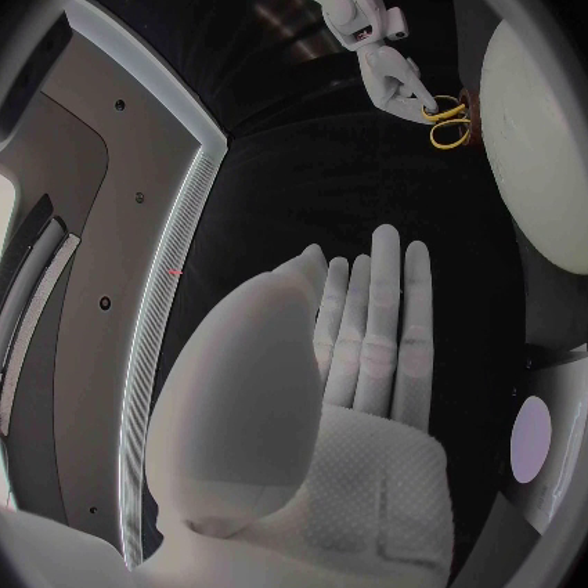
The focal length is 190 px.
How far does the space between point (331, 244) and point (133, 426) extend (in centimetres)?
167.9

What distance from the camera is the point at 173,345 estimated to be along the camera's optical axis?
43.17 inches

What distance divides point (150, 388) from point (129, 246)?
0.836 m

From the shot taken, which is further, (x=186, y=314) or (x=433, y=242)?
(x=186, y=314)

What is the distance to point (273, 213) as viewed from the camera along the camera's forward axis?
91.2 centimetres

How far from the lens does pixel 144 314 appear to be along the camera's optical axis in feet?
3.514

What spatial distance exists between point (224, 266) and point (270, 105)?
0.962m

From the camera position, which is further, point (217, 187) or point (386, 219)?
point (217, 187)

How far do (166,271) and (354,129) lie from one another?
138.1 cm

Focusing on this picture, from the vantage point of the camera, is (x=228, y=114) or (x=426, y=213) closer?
(x=426, y=213)

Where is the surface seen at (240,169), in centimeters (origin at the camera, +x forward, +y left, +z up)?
(119.9, 37.1, 70.9)

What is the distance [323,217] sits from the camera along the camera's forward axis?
29.95 inches

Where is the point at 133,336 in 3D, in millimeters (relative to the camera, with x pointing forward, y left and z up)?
(1033, 1139, -234)

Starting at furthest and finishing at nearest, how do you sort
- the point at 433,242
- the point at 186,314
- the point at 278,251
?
the point at 186,314 > the point at 278,251 > the point at 433,242

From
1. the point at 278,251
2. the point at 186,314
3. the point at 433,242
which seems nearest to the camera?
the point at 433,242

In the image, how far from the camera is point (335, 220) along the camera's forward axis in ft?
2.399

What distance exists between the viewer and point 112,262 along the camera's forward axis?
0.860 metres

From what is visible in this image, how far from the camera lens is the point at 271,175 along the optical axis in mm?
1001

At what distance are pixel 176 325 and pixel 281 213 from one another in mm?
916

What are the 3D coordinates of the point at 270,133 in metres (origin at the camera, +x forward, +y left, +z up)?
(1.138, 0.150, 0.894)

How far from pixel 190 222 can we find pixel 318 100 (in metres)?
1.121

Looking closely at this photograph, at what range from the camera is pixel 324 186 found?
2.625 feet

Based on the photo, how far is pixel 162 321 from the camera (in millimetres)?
1166
